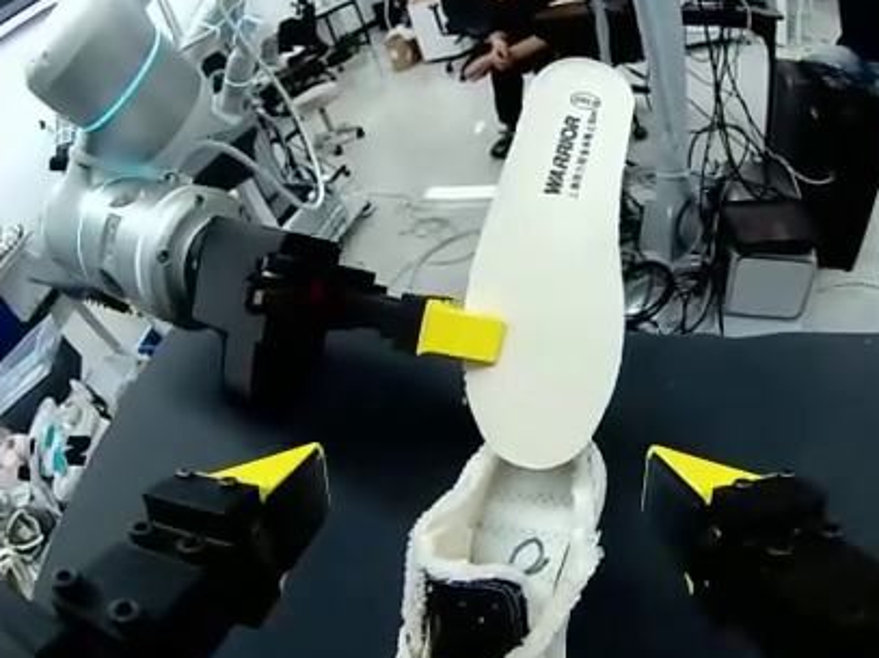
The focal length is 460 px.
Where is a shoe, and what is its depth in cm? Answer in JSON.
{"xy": [506, 553], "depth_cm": 25.5}
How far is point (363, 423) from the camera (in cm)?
35.6
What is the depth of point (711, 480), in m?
0.08
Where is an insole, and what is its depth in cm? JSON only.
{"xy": [549, 266], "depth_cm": 22.3}
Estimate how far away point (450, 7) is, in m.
2.77
